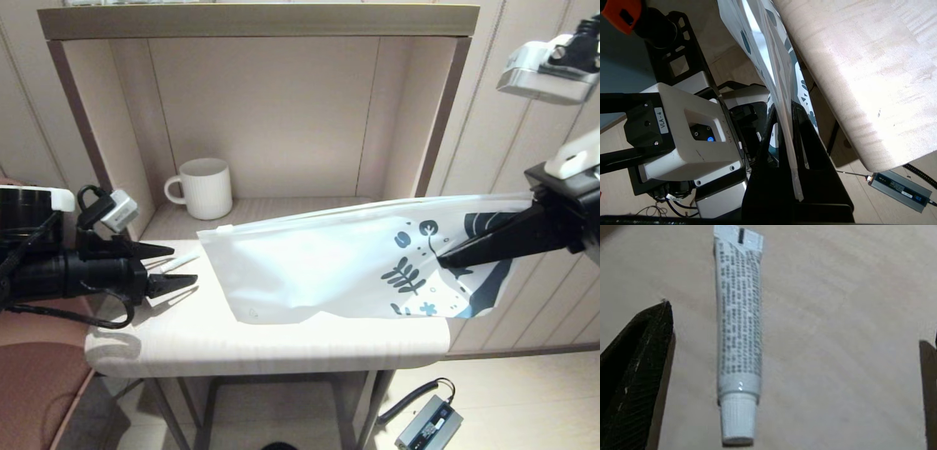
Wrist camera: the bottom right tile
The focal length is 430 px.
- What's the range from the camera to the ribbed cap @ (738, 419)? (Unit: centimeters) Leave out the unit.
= 11.6
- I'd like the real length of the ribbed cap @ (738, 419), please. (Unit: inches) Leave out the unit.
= 0.6
